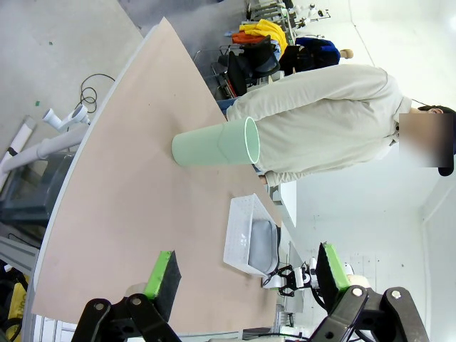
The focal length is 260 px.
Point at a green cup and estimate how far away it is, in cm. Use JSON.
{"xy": [214, 146], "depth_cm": 45.6}
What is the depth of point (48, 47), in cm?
100.9
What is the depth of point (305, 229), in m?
3.632
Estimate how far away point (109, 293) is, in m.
0.319
